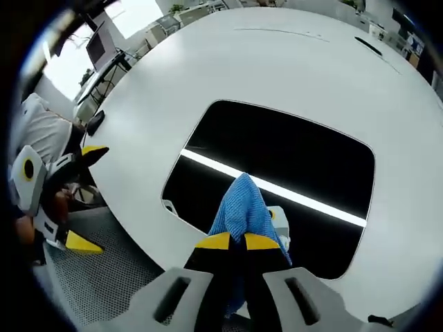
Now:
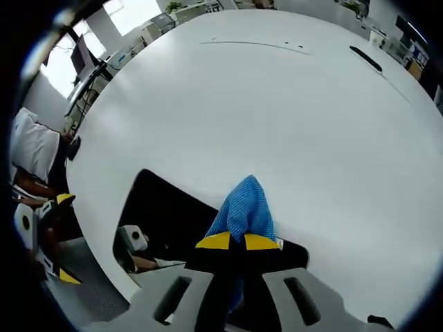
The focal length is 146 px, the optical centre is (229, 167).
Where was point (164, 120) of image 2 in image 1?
[226, 71]
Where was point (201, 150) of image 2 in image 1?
[272, 85]
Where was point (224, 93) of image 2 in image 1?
[275, 57]
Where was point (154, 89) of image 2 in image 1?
[202, 56]
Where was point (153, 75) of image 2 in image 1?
[195, 50]
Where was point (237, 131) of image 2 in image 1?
[295, 76]
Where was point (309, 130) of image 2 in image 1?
[340, 81]
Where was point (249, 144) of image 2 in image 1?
[306, 83]
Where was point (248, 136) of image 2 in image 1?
[303, 79]
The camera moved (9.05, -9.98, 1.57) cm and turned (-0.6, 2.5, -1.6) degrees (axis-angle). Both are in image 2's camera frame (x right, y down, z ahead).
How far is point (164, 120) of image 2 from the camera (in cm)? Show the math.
Match in image 1: (226, 71)
Lens distortion: too large to triangulate
Depth ≈ 20.0 cm
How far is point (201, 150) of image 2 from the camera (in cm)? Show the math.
Match in image 1: (272, 85)
Lens distortion: too large to triangulate
Depth ≈ 16.8 cm
